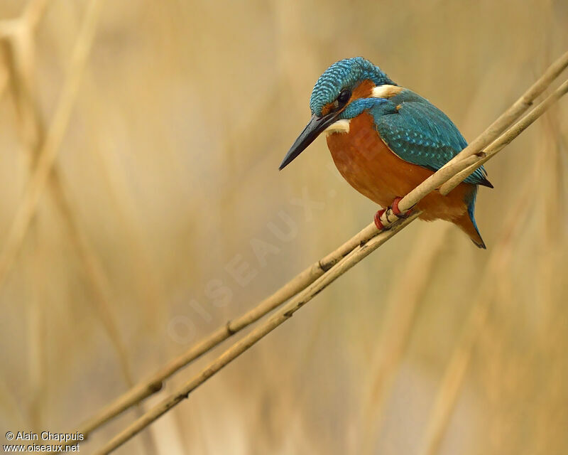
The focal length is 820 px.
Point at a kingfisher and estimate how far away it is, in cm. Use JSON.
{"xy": [388, 142], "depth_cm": 39.0}
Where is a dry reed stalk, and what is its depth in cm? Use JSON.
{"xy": [226, 331], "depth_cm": 40.2}
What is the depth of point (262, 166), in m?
0.51
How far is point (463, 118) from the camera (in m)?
0.45
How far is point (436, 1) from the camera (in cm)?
46.9
